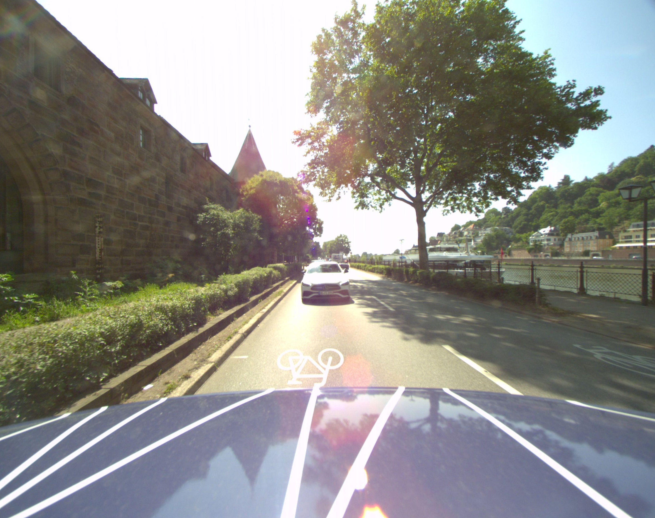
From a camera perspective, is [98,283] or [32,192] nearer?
[32,192]

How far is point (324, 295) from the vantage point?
941cm

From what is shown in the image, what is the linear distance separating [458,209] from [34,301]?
97.5 feet

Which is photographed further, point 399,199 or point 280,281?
point 399,199

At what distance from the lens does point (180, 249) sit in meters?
15.5

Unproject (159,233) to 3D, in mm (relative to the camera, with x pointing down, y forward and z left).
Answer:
(-1358, 13343, 9142)

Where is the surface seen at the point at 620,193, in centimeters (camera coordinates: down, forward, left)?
(-213, 868, -951)

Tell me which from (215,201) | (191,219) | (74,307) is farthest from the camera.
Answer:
(215,201)

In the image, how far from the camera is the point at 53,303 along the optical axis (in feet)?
21.5

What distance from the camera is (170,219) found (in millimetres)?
14428

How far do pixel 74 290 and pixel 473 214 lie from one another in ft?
96.5

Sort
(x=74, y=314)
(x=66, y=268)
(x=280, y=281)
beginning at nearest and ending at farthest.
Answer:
(x=74, y=314), (x=66, y=268), (x=280, y=281)

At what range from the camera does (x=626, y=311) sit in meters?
8.00

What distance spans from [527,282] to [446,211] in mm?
15476

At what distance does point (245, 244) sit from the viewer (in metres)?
17.8

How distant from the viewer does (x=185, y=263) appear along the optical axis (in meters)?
16.1

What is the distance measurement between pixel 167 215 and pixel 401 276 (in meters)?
16.2

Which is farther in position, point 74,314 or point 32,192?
point 32,192

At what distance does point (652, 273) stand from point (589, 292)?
79.7 inches

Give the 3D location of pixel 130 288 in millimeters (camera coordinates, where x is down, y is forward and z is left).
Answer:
(1216, 10181, 8200)

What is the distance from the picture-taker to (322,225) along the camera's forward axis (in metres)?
29.0

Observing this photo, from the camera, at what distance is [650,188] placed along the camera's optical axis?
787 centimetres

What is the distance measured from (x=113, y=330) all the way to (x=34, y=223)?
27.1 feet
